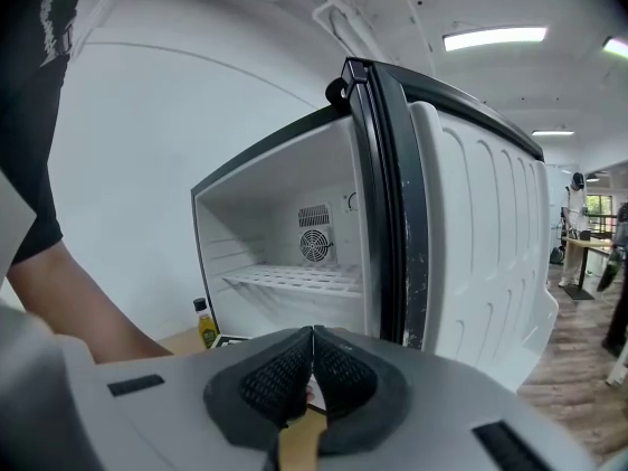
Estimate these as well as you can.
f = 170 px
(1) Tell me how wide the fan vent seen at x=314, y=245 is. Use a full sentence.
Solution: The width of the fan vent seen at x=314, y=245 is 8.0 centimetres.
